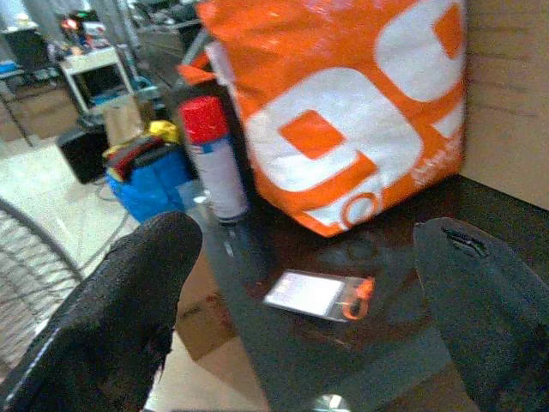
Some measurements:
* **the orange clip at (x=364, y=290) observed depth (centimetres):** 38.3
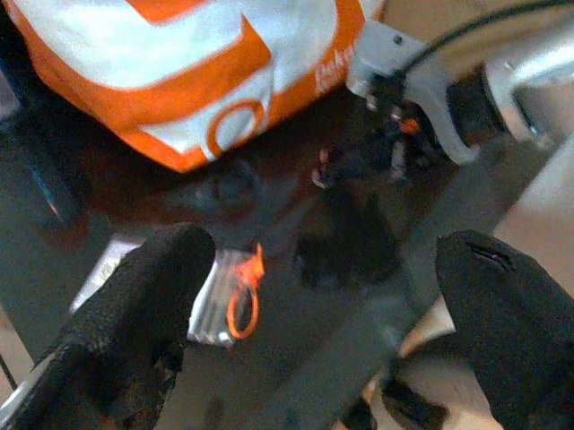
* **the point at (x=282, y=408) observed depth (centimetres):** 20.4
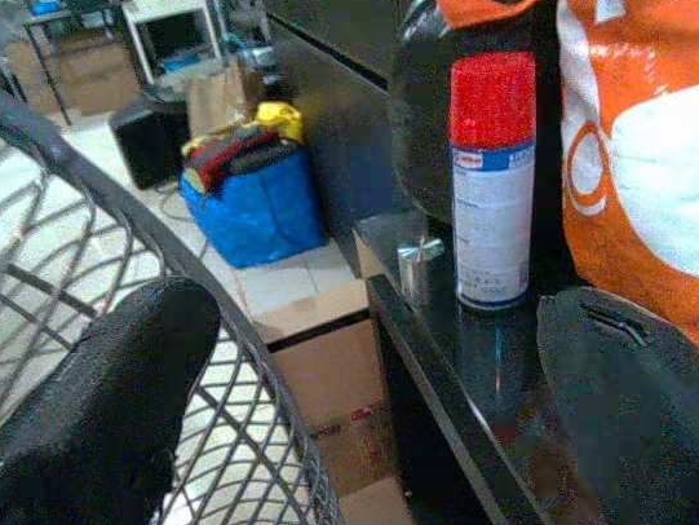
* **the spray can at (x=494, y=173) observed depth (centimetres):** 36.9
